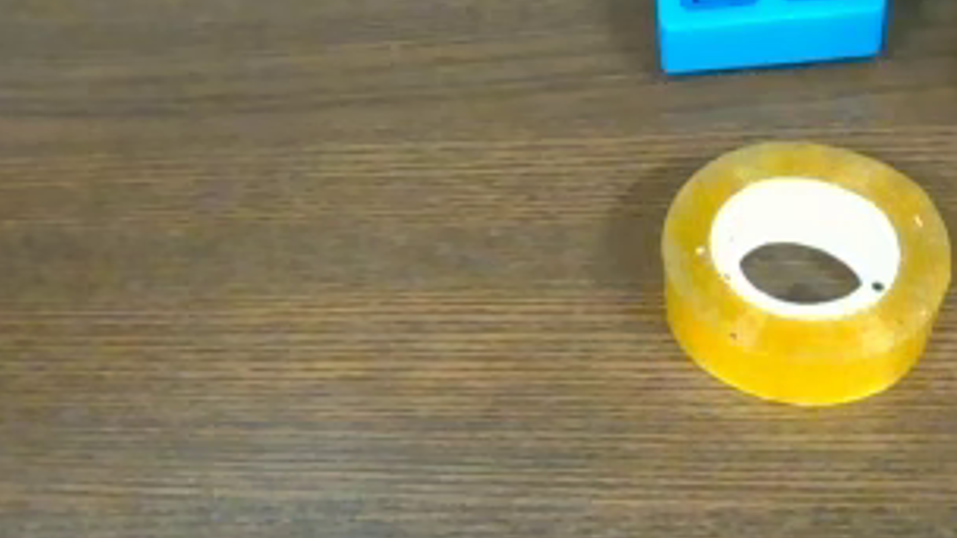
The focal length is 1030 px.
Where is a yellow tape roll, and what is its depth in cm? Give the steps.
Location: (813, 196)
Endpoints: (665, 273), (949, 273)
Apparent span = 949 - 665 = 284 px
True span ≈ 5.5 cm
Depth = focal length * true span / apparent span = 1030 * 5.5 / 284 = 19.9 cm
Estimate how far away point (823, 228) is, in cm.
21.4
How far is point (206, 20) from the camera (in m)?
0.28
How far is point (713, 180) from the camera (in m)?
0.21
